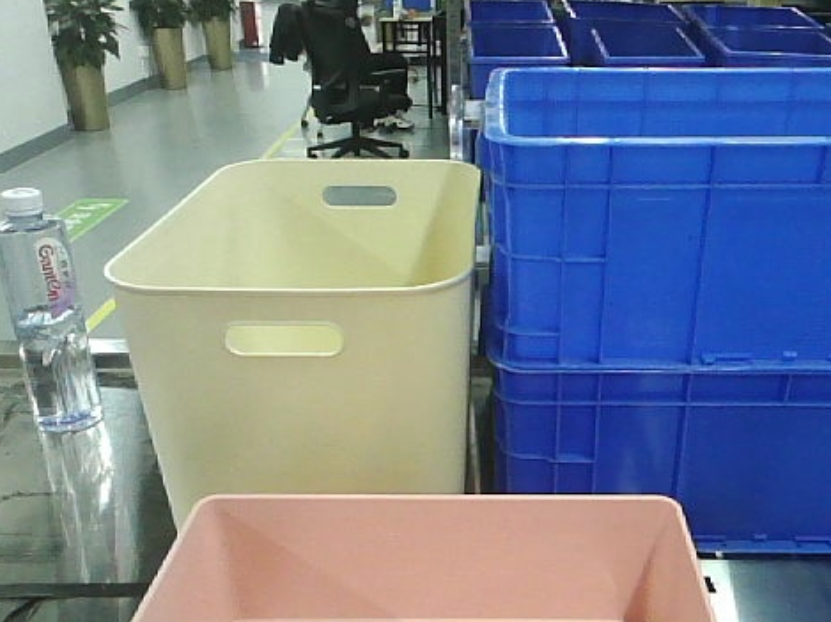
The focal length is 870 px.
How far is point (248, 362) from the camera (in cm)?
58.9
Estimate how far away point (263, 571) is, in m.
0.606
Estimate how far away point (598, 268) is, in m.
0.586
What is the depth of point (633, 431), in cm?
64.6
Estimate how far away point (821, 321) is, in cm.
60.8
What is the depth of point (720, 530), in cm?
68.1
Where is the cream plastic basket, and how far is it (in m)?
(287, 334), 0.948 m
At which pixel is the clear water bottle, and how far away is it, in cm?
(34, 252), 80.1 cm
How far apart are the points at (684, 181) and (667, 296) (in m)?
0.078
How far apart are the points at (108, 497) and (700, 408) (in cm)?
51.5
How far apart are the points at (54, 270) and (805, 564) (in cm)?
70.3
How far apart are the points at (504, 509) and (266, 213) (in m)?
0.473
